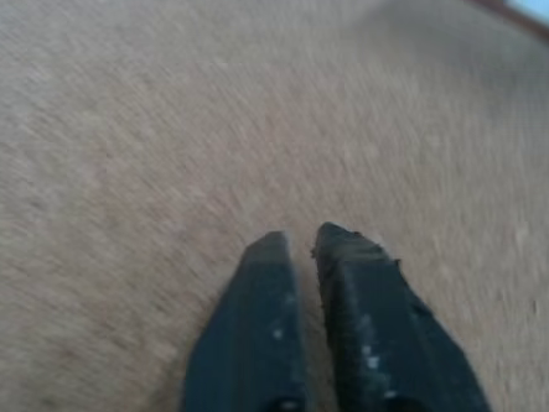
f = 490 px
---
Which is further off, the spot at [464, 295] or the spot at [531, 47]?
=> spot at [531, 47]
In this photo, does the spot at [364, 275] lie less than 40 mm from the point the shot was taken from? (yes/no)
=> no
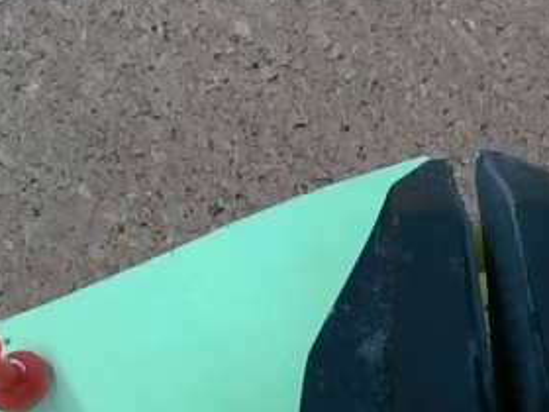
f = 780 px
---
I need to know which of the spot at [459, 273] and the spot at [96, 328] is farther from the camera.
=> spot at [96, 328]
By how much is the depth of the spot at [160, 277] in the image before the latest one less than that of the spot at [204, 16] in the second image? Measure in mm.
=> 40
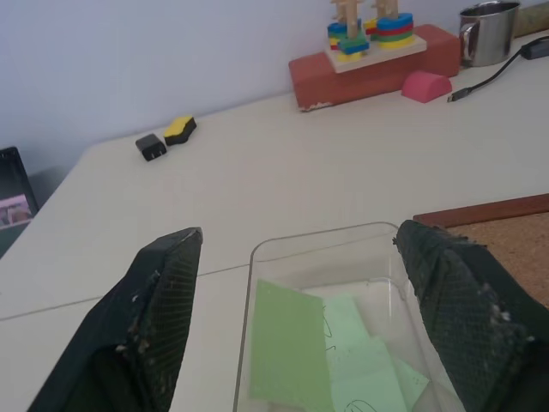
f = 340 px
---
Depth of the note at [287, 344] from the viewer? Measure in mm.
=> 218
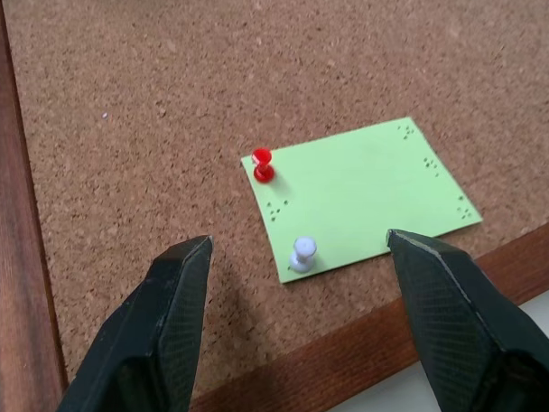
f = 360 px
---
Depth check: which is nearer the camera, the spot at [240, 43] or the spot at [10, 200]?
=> spot at [10, 200]
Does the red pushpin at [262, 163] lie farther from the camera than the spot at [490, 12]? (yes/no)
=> no
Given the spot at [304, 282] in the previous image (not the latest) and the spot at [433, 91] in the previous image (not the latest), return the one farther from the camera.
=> spot at [433, 91] in the previous image (not the latest)
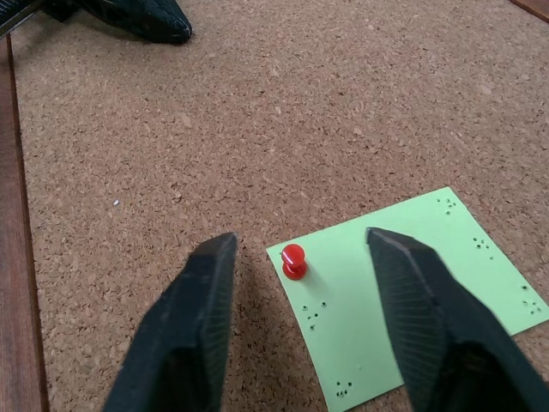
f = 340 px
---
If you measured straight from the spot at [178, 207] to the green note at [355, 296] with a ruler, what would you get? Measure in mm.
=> 70
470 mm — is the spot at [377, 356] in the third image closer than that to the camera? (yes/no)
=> yes
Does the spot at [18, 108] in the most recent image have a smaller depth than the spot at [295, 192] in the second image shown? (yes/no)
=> no
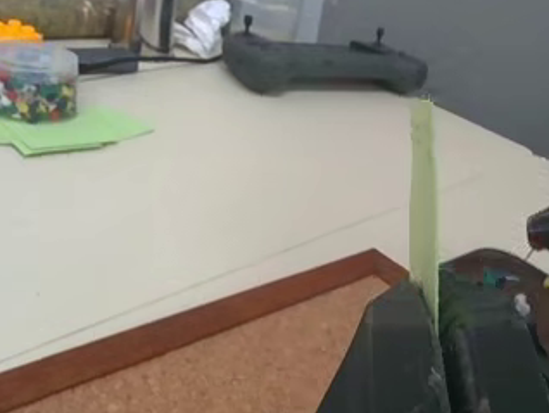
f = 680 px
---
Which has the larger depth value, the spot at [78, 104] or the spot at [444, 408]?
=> spot at [78, 104]
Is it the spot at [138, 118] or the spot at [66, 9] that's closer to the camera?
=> spot at [138, 118]
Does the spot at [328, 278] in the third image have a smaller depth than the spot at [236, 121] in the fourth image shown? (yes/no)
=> no
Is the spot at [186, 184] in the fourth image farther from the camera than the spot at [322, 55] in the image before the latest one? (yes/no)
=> no
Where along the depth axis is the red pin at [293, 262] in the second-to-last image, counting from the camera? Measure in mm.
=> 101
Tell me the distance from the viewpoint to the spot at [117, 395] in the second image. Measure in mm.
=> 112
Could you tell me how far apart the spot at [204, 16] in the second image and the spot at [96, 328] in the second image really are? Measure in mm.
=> 59
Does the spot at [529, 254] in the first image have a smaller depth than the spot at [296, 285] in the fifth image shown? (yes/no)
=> no
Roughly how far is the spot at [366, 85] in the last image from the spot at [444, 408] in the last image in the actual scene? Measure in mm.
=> 687
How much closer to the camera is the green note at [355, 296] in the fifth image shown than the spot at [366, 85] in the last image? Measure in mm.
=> 621
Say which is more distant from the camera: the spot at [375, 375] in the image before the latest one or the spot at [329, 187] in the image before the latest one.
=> spot at [329, 187] in the image before the latest one
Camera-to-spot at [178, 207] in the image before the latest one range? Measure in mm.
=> 126
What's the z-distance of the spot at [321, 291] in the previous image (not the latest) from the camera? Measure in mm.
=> 108
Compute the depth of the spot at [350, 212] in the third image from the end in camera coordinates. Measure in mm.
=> 128
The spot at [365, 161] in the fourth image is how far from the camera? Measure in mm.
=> 138
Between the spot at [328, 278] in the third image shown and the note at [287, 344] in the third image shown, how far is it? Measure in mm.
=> 72
